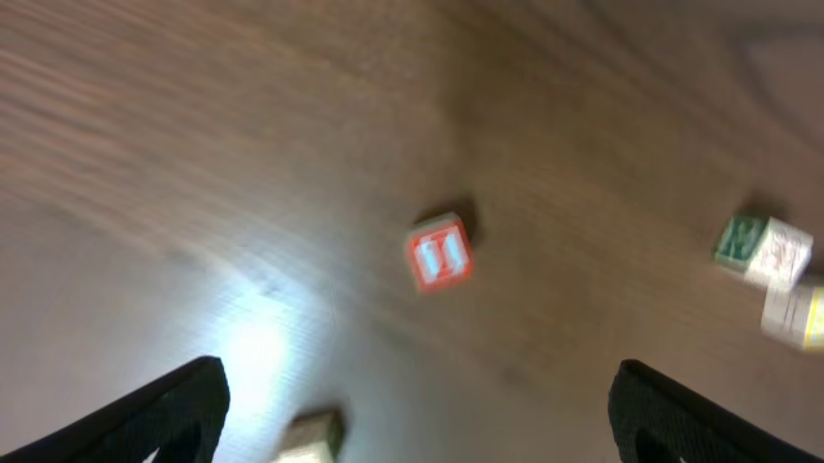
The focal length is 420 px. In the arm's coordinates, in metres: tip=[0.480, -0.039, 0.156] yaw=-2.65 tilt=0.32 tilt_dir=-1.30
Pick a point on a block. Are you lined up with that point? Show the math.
Block: at (765, 248)
Going straight down, the gripper lands at: (395, 247)
Error right in the picture ≈ 0.211 m
Error up in the picture ≈ 0.005 m
Picture right, in the arm's axes = (cos(yaw), sin(yaw)) = (cos(-2.65), sin(-2.65)) = (-0.882, -0.472)
Picture up, in the arm's axes = (-sin(yaw), cos(yaw)) = (0.472, -0.882)
Move = error right · picture right + error up · picture up = 0.211 · (-0.882, -0.472) + 0.005 · (0.472, -0.882) = (-0.184, -0.104) m
New position = tip + move = (0.480, -0.039) + (-0.184, -0.104) = (0.296, -0.143) m
Distance to move = √((-0.184)² + (-0.104)²) = 0.211 m
Lined up (within 0.02 m)? 0.211 ≥ 0.02, so no
